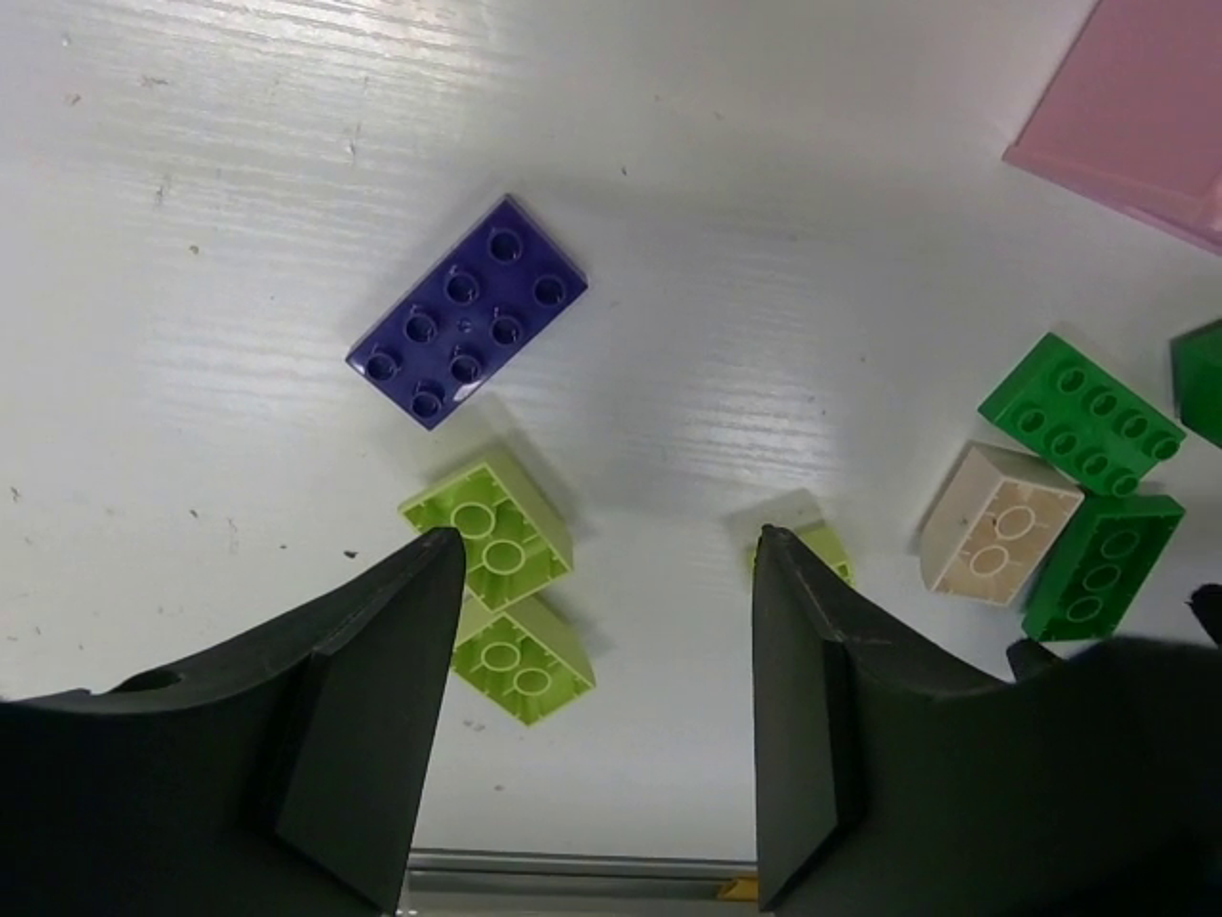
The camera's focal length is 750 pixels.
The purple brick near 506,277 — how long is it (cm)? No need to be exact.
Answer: 6 centimeters
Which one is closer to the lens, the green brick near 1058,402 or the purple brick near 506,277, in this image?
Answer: the purple brick
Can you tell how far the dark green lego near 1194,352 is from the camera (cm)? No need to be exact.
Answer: 23 centimeters
